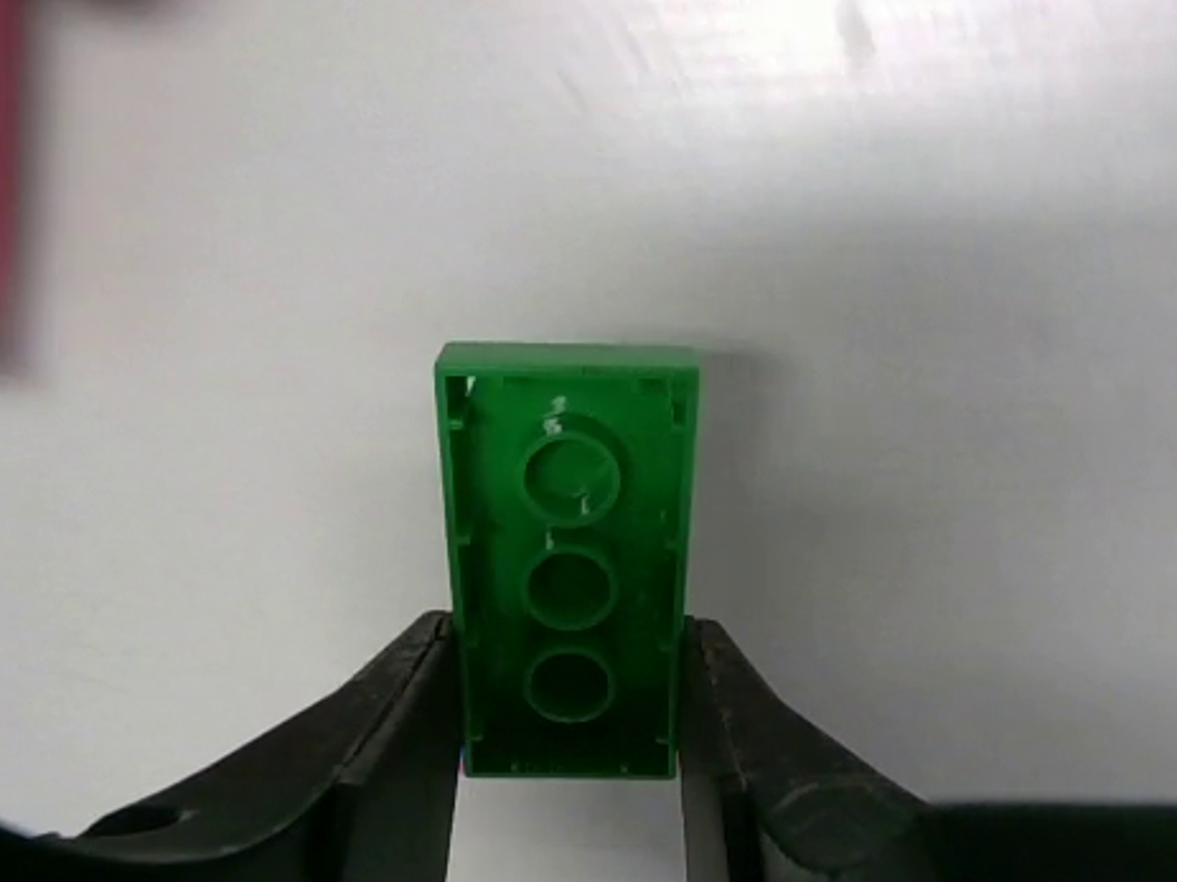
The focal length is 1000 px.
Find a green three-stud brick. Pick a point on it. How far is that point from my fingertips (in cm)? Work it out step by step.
Where the fingertips would meet: pixel (572, 640), depth ≈ 14.9 cm
Green three-stud brick: pixel (568, 441), depth ≈ 11.9 cm
Forward = object depth - fingertip depth = 11.9 - 14.9 = -3.0 cm
Right of the fingertips ≈ 0.1 cm
Down from the fingertips ≈ -2.7 cm
Distance = √(forward² + right² + down²) = √((-3.0)² + 0.1² + (-2.7)²) = 4.0 cm
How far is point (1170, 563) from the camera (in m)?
0.163
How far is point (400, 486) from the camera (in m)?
0.189
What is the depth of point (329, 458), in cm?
19.0
